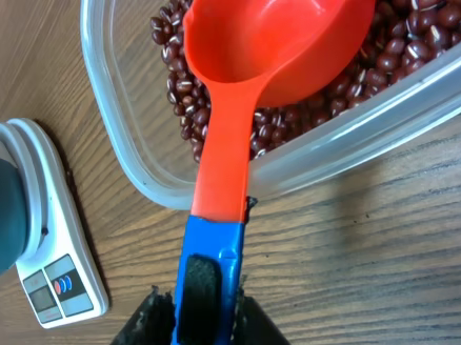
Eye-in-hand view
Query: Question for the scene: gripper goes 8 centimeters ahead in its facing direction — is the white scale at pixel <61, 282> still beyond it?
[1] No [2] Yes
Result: [2]
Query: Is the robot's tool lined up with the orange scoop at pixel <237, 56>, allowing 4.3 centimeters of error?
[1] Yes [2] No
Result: [2]
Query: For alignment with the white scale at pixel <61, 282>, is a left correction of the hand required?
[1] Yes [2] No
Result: [1]
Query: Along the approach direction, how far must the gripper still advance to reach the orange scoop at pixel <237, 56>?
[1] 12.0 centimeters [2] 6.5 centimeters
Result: [2]
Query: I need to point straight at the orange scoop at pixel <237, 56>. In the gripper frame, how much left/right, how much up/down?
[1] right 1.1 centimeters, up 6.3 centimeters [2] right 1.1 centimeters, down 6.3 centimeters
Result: [1]
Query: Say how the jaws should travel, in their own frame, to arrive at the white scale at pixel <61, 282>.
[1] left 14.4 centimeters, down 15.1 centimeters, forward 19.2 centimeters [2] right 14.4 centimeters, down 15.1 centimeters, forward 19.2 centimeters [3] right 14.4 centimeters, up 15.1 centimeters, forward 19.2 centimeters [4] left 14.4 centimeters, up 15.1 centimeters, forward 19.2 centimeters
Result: [1]
